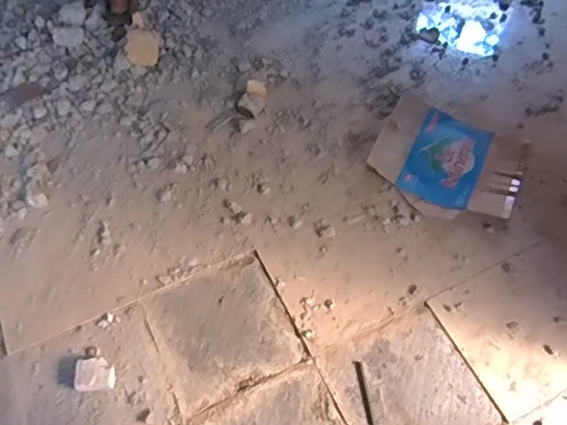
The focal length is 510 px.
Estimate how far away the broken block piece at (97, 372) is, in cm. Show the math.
Opposite edges: (73, 377), (115, 377)
True span ≈ 11.8 cm
Span in pixels = 115 - 73 = 42 px
Depth = focal length * true span / span in pixels = 510 * 11.8 / 42 = 143.3 cm
